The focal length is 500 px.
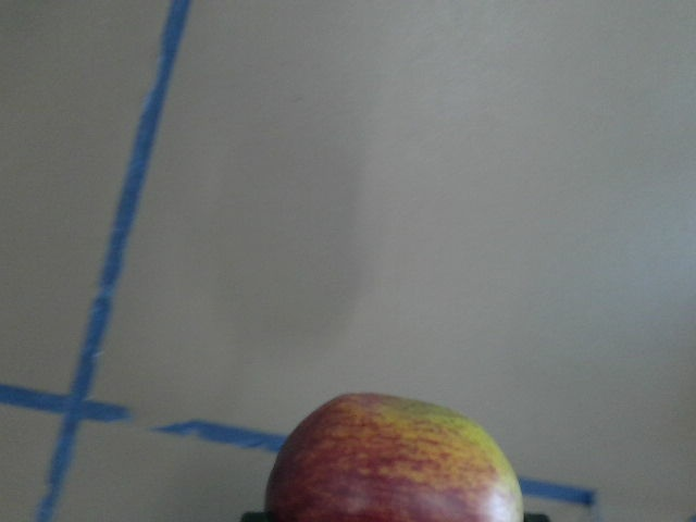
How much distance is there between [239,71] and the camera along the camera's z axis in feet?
0.918

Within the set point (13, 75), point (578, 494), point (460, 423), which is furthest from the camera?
point (578, 494)

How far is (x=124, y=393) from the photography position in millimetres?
268

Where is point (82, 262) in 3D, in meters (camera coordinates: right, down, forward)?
(-0.141, 0.002, 0.266)

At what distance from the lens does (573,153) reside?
0.311 meters

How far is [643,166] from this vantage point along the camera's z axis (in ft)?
1.045

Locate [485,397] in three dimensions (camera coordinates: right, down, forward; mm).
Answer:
(81, 82, 300)

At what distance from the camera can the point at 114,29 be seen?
27.0cm

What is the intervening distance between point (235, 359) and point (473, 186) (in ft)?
0.559

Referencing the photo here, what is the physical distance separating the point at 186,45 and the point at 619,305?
0.982 ft

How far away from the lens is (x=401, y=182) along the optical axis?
293 mm

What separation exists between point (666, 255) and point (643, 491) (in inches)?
5.90

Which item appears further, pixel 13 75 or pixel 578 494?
pixel 578 494

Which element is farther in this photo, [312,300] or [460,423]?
[312,300]

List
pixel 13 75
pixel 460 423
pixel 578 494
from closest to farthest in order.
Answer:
1. pixel 460 423
2. pixel 13 75
3. pixel 578 494

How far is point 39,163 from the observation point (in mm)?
263

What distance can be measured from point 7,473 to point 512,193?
318mm

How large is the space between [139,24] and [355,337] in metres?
0.209

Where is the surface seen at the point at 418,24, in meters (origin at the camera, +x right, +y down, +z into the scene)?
(0.041, -0.139, 0.297)

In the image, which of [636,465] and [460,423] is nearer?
[460,423]

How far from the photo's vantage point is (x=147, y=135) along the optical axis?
27.2 cm

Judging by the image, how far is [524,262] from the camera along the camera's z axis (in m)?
0.305

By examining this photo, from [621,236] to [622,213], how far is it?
0.57 inches
